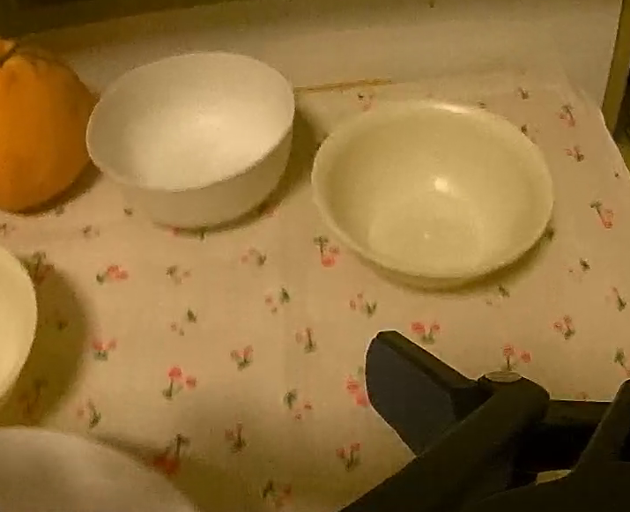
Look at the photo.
viewer distance to the spot at pixel [233, 408] = 28.5 cm
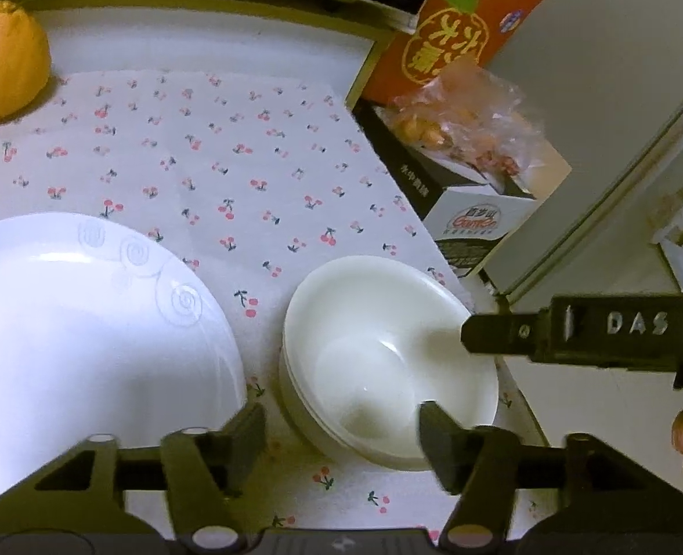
viewer distance to the spot at pixel [196, 166] = 31.0 cm
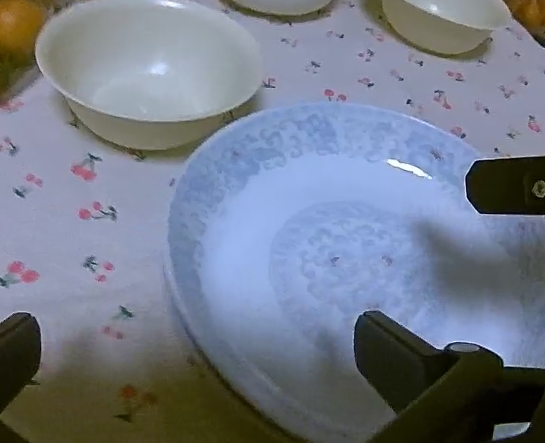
viewer distance to the spot at pixel [535, 32] = 65.9 cm
